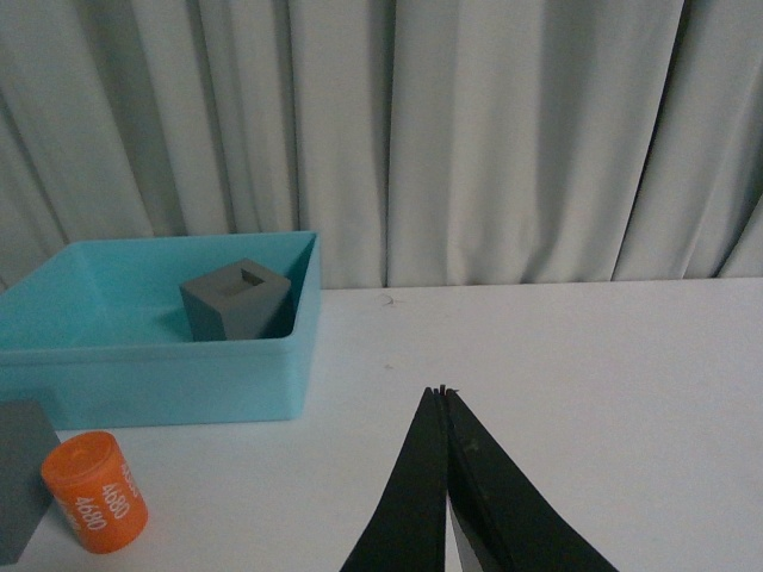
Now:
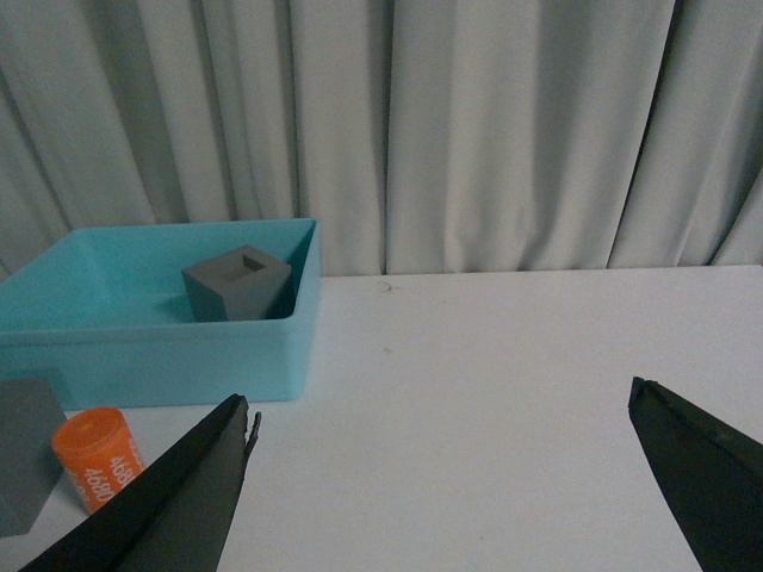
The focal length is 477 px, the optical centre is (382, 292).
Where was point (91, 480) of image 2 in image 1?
[82, 509]
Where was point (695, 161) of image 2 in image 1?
[702, 172]
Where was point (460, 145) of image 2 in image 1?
[463, 157]
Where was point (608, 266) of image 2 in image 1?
[613, 278]
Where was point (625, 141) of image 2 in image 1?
[630, 152]
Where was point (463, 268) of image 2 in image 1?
[465, 281]
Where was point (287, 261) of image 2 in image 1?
[287, 276]
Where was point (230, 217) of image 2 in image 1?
[229, 229]
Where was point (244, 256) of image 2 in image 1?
[243, 271]
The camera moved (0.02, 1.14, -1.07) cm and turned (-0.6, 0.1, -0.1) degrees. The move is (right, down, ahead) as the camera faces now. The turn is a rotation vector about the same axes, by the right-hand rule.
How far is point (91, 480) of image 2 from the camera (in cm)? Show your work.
Same point in image 1: (82, 509)
Lens distortion: small
With the camera's turn undone = (82, 509) rotated by (0.6, -0.1, 0.1) degrees = (82, 503)
Shift in y = 503 − 480 = 23 px
Pixels from centre = 503 − 292 = 211 px
Depth = (focal length × move down − pixels from centre × move ahead) ÷ shift = (477 × 1.14 − 211 × (-1.07)) ÷ 23 = (543.78 − (-225.77)) ÷ 23 = 769.55 ÷ 23 = 33.5 cm
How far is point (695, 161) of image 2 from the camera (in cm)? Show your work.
Same point in image 1: (702, 172)
Lens distortion: small
With the camera's turn undone = (702, 172) rotated by (0.6, -0.1, 0.1) degrees = (702, 167)
Shift in x = 702 − 695 = 7 px, too small to triangulate
Depth by eye ≈ 58.8 cm
